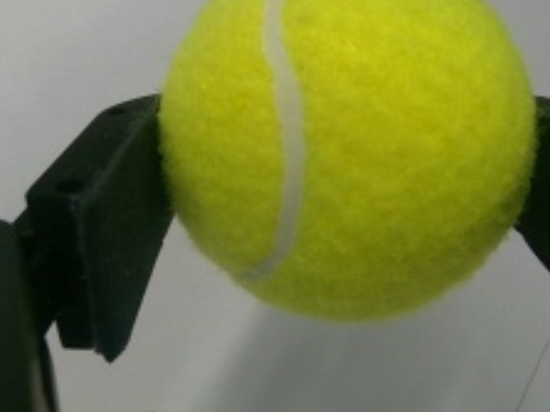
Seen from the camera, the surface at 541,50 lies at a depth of 231 millimeters.
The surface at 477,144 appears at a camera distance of 83 millimeters.
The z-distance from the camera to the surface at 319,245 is 87 millimeters.
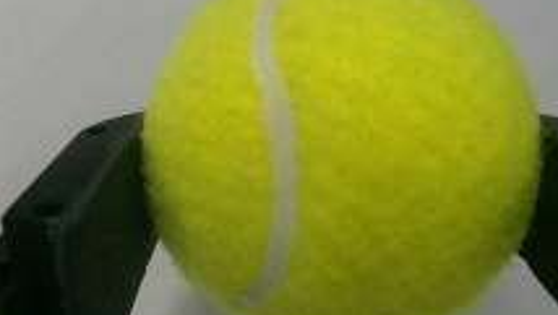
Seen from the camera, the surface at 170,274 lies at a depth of 147 millimeters.
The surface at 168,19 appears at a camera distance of 183 millimeters.
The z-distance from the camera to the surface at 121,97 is 170 millimeters.
